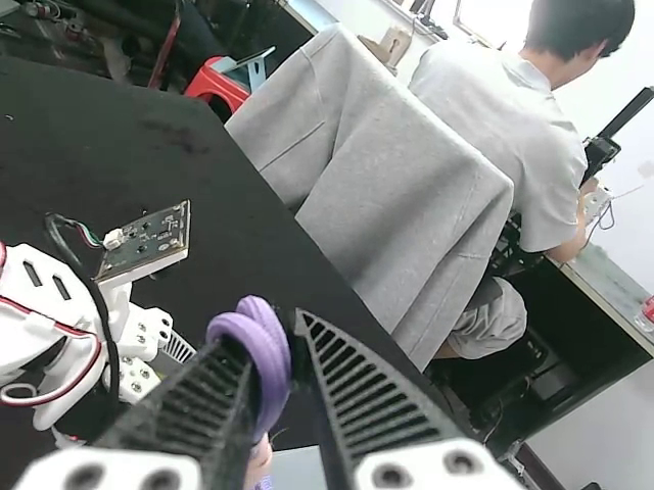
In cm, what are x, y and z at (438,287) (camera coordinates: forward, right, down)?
(73.8, 18.8, 7.4)

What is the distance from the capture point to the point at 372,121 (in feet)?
2.403

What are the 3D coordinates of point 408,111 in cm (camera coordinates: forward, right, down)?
(70.2, 13.2, -19.6)

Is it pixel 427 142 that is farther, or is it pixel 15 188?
pixel 427 142

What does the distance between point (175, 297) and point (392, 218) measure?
1.265 feet

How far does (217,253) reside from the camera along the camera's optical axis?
0.532 metres

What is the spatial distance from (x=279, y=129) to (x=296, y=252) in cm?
31.5

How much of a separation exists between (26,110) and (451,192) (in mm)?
561

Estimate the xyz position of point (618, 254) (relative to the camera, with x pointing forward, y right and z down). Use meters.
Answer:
(1.615, 1.036, 0.047)

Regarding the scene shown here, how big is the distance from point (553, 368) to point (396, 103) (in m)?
1.050

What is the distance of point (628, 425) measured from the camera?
1391mm

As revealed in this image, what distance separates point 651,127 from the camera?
5.131ft

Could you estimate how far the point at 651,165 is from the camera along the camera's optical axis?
156.0 centimetres

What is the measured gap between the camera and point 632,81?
5.345ft

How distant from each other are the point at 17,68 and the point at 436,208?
59.8 centimetres

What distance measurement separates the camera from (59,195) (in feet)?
1.545

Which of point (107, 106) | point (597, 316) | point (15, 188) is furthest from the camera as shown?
point (597, 316)

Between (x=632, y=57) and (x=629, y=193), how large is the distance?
48.3 cm

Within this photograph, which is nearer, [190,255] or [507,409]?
[190,255]

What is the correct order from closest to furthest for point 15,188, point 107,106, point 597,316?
point 15,188
point 107,106
point 597,316

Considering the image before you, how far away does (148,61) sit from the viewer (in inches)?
71.26

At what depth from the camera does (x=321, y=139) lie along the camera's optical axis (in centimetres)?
81.1

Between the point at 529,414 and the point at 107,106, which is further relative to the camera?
the point at 529,414
